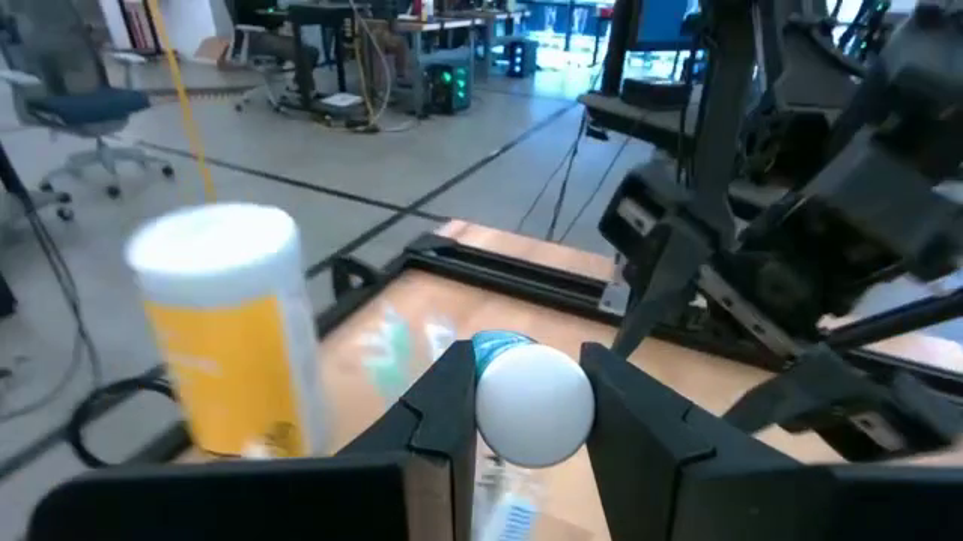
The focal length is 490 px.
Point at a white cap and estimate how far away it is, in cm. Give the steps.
Location: (533, 395)
Edge pixels: (534, 344), (534, 466)
Span in the image = 466 - 344 = 122 px
Real span: about 2.1 cm
Distance from the camera = focal length * real span / span in the image = 490 * 2.1 / 122 = 8.4 cm
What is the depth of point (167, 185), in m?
2.987
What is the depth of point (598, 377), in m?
0.088
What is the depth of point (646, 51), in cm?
97.9
